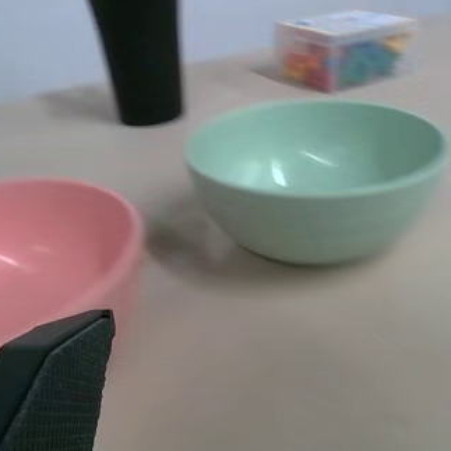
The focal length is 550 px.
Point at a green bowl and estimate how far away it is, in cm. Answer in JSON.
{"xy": [316, 182], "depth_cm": 33.7}
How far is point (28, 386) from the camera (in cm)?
6.7
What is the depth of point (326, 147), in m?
0.341
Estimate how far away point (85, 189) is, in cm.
26.1
